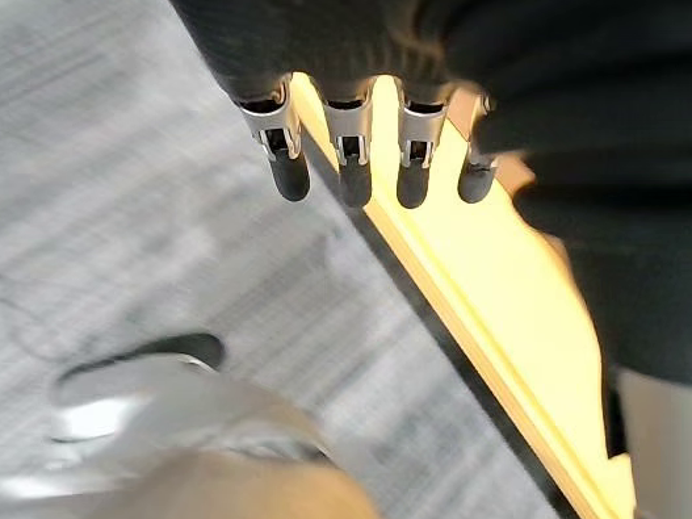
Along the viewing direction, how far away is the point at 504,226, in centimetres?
46.5cm
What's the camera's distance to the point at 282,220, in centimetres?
59.5cm
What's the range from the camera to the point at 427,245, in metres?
0.433m
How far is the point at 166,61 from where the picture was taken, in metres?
0.590m
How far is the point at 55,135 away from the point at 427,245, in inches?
19.4in
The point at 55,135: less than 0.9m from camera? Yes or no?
yes
